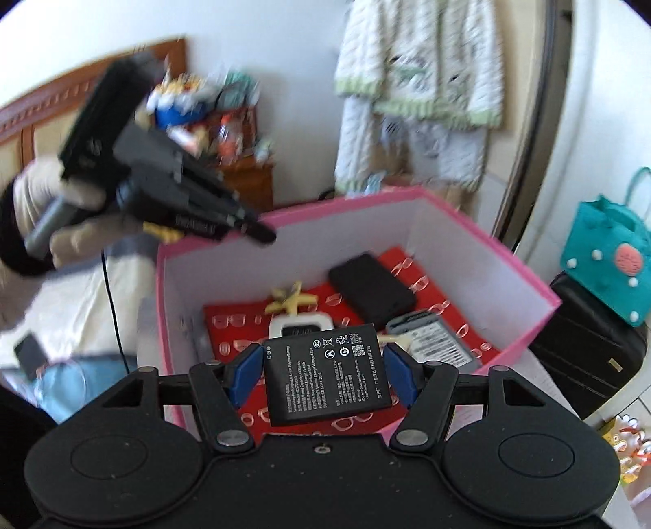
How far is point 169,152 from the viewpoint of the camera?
0.674 feet

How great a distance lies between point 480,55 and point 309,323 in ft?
3.396

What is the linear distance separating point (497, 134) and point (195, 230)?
117.6cm

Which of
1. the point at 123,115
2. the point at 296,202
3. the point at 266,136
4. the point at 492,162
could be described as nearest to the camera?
the point at 123,115

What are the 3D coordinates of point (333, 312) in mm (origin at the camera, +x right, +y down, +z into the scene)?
(13, 35, 328)

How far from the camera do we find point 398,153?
1.479m

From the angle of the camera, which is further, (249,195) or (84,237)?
(249,195)

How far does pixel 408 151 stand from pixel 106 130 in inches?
61.52

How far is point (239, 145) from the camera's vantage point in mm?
1074

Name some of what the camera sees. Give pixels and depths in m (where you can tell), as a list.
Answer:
- pink box [529,280]: 0.230 m
- black flat battery [325,374]

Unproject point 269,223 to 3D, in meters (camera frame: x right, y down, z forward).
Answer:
(-0.048, -0.053, 0.272)

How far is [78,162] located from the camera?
5.55 inches

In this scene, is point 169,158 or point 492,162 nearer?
point 169,158

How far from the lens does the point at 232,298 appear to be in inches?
12.16

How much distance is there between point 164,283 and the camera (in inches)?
8.67

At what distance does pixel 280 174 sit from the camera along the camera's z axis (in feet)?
4.997

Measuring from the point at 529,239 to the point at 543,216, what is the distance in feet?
0.343

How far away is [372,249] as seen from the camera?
1.190 ft
